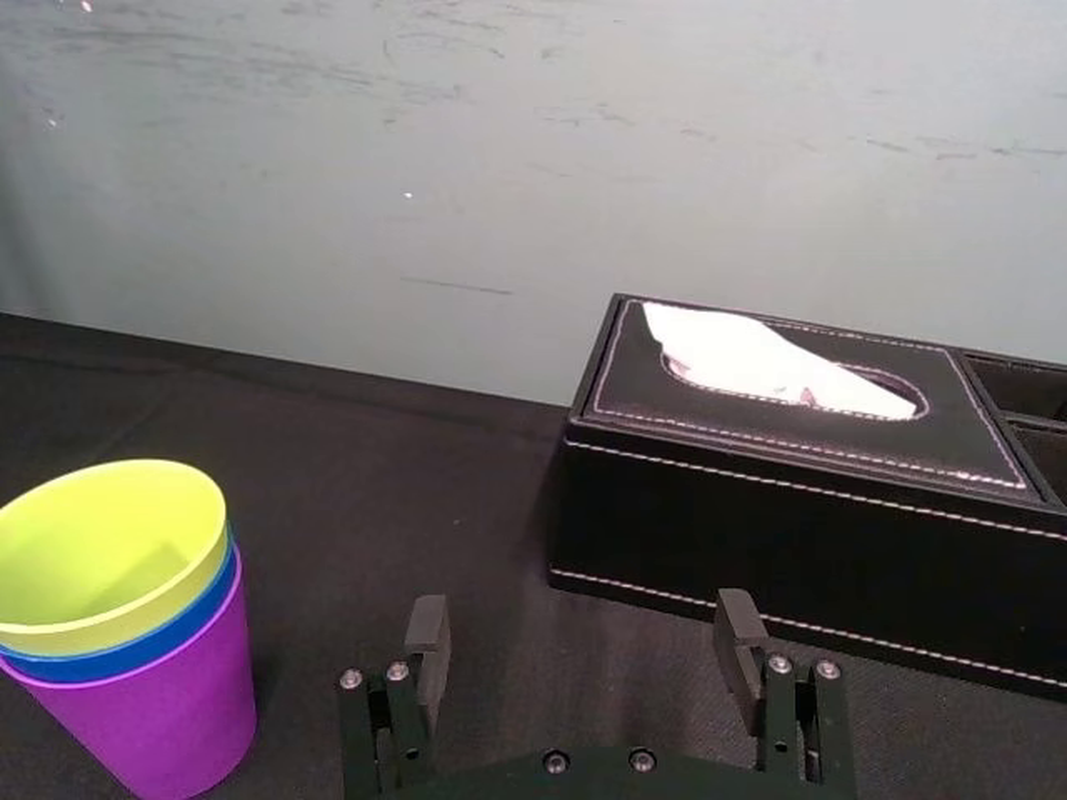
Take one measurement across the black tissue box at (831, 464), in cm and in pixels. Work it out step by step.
Real size ≈ 15.1 cm
Opposite edges: (796, 639), (858, 332)
Size in pixels = √((858 − 796)² + (639 − 332)²) = 313 px
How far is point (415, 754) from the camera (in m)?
0.138
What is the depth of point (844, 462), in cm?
24.1
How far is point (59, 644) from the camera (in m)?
0.157
